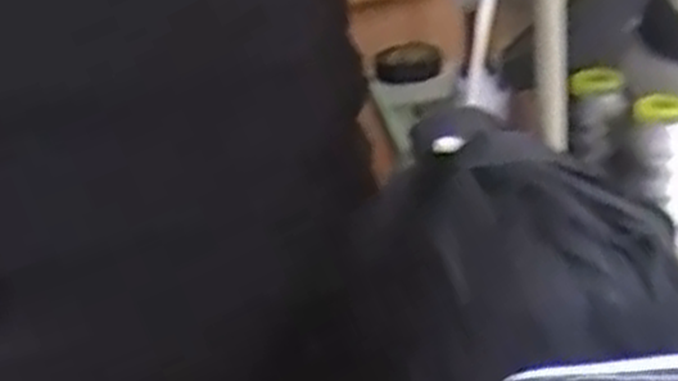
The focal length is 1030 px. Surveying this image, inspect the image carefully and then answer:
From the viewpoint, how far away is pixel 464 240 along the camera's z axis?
579mm

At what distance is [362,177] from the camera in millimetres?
629

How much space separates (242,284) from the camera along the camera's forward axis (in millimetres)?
653

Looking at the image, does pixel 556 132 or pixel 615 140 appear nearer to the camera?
pixel 556 132

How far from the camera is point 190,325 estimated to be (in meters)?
0.667

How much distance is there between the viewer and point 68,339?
66.6 cm

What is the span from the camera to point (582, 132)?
2.266 ft

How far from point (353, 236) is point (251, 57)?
0.653 feet

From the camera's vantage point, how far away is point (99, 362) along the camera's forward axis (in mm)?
678

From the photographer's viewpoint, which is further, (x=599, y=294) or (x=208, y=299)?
(x=208, y=299)

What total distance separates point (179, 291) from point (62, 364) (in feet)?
0.323

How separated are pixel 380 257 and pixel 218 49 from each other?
7.92 inches

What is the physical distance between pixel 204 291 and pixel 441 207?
0.163 meters

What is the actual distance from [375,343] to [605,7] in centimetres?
28.5

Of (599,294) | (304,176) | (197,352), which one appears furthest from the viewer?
(197,352)

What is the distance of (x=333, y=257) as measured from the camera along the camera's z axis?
2.113ft

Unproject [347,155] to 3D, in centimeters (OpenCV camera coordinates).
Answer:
(0.5, -2.0, 61.0)

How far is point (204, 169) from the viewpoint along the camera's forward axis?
78.5 centimetres

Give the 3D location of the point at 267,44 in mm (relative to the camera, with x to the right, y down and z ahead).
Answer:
(-53, -110, 775)

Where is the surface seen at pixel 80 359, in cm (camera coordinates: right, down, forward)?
(-16.9, 11.1, 67.5)

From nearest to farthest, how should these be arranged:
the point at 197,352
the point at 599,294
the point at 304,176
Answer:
the point at 599,294, the point at 304,176, the point at 197,352

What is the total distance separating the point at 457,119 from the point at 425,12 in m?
1.421
